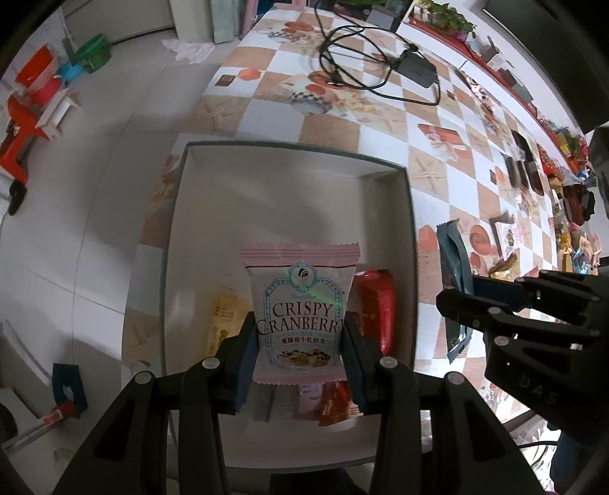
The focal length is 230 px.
**From this vantage point, how far off is the yellow packet at column 228, row 320 in centimetres? Round it.**
Approx. 18 cm

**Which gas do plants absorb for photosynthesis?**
Carbon dioxide.

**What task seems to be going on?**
A gripper is picking up or placing a snack packet at a bin.

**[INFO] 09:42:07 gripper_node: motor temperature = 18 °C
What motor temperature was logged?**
The logged motor temperature was 18 °C.

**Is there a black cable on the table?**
Yes, a coiled one.

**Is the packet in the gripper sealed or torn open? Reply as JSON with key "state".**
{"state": "sealed"}

